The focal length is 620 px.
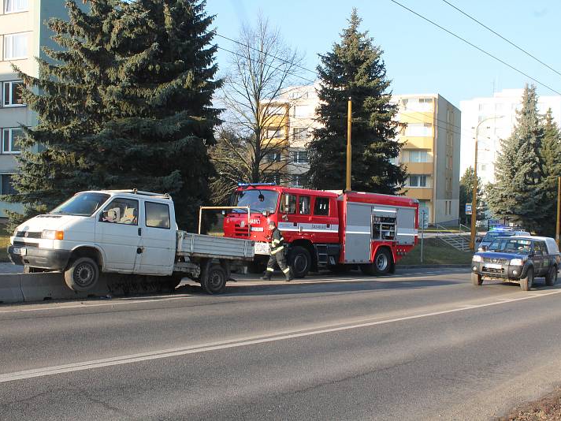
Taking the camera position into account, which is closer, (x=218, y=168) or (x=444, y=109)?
(x=218, y=168)

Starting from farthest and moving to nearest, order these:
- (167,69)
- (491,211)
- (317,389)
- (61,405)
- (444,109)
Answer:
(444,109), (491,211), (167,69), (317,389), (61,405)

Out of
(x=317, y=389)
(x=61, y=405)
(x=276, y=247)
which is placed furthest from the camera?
(x=276, y=247)

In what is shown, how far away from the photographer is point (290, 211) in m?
19.6

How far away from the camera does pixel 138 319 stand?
34.0 ft

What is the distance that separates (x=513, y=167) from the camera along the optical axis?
59.8 m

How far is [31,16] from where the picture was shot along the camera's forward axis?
119 feet

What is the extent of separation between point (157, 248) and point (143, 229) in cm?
52

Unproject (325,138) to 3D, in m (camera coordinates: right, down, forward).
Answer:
(2.52, -4.09, 34.99)

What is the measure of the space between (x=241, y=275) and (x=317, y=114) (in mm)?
17796

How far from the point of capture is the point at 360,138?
34.7 m

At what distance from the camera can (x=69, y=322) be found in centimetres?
973

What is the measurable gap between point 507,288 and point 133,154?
1296 cm

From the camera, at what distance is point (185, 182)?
72.6 ft

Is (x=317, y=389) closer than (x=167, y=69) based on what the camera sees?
Yes

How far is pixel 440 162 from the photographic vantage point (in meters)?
72.6

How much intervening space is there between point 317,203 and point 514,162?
45.0m

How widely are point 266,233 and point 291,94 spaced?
841 inches

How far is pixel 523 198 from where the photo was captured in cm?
5893

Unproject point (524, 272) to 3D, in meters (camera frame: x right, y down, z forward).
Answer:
(7.49, 1.90, 19.00)

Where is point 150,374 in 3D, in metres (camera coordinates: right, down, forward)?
(-1.44, 1.81, 6.83)

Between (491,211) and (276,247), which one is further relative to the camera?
(491,211)

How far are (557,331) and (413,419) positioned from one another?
6.88m
